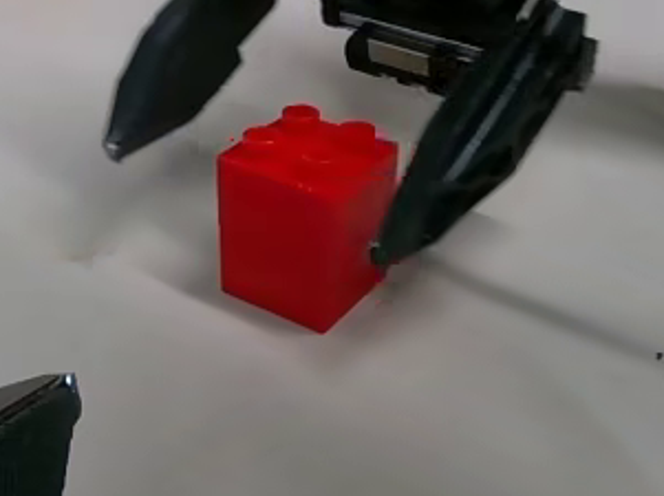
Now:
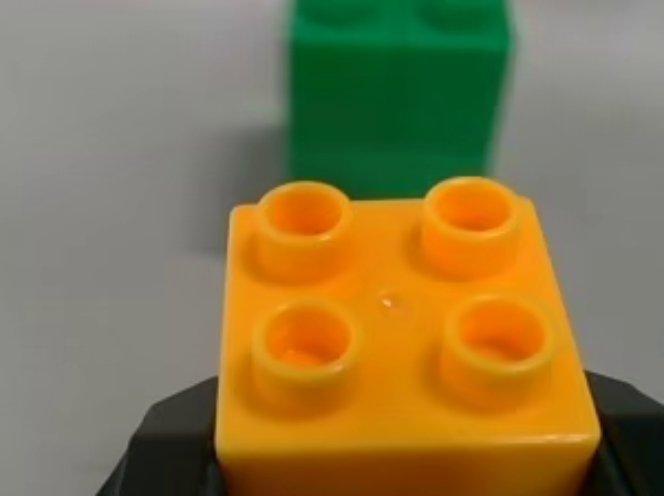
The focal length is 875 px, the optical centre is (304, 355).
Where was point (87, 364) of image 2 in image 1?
out of view
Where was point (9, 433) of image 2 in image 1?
out of view
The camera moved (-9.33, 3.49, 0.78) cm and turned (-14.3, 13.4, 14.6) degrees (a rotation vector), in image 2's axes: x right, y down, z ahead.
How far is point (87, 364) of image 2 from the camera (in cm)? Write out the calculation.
Same point in image 1: out of view, so can't triangulate
Depth: about 12.1 cm
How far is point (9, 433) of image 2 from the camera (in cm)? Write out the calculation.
Same point in image 1: out of view, so can't triangulate
Depth: about 11.3 cm
